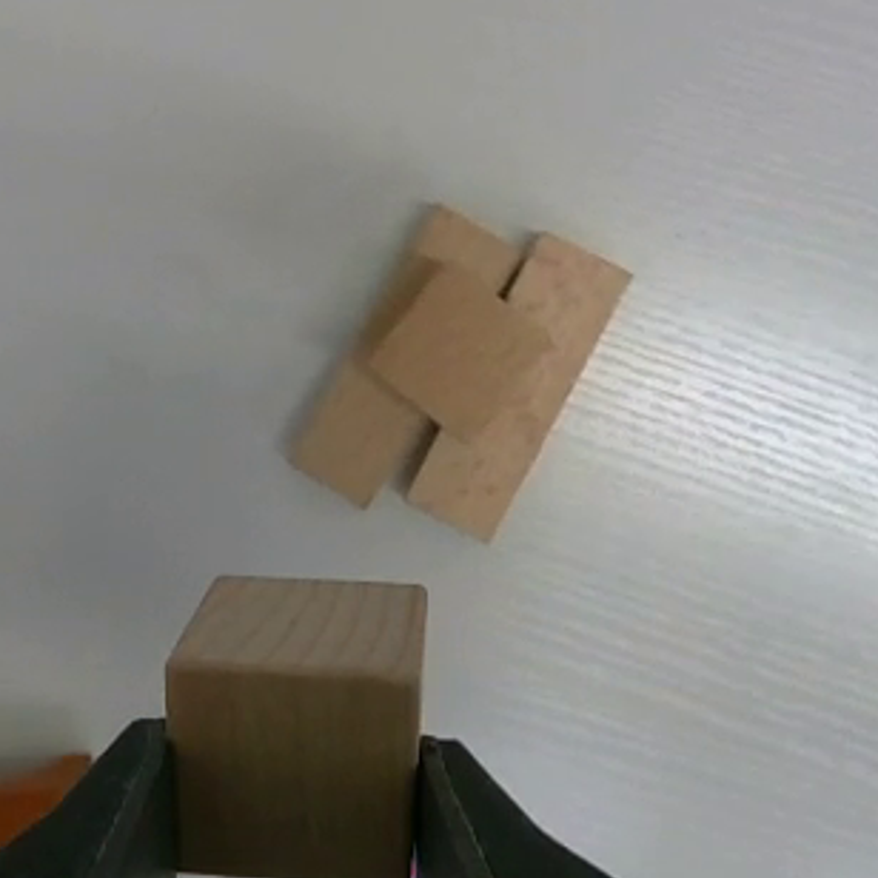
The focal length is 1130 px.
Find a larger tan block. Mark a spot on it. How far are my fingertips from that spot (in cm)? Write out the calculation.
Where the fingertips would meet: pixel (290, 750), depth: about 14.9 cm
Larger tan block: pixel (295, 679), depth: about 12.9 cm
Ahead = object depth - fingertip depth = 12.9 - 14.9 = -2.0 cm
Right of the fingertips: about 0.1 cm
Down from the fingertips: about -1.1 cm
Straight-line distance = sqrt(ahead^2 + right^2 + down^2) = sqrt((-2.0)^2 + 0.1^2 + (-1.1)^2) = 2.3 cm
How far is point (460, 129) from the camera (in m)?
0.279
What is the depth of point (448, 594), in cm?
30.6
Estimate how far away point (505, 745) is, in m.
0.313
